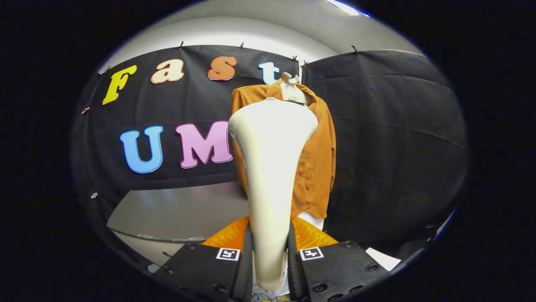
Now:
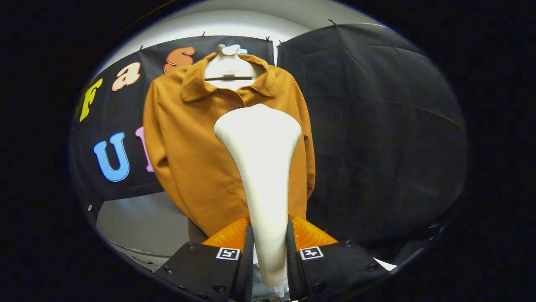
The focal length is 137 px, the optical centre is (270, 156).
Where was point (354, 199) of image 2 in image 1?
[360, 202]
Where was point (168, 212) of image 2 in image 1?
[230, 196]
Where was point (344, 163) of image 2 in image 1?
[353, 172]
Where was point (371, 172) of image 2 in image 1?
[374, 180]
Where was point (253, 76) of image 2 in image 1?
[305, 103]
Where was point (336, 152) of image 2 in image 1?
[347, 164]
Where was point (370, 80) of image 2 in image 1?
[378, 107]
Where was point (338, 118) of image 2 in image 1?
[351, 136]
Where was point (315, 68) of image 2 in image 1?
[335, 93]
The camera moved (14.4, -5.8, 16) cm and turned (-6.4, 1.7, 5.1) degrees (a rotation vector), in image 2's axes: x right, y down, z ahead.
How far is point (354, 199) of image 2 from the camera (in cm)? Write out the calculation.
Same point in image 1: (360, 202)
Lens distortion: too large to triangulate
Estimated depth ≈ 66.0 cm
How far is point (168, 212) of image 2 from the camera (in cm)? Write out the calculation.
Same point in image 1: (230, 196)
Lens distortion: too large to triangulate
Estimated depth ≈ 26.2 cm
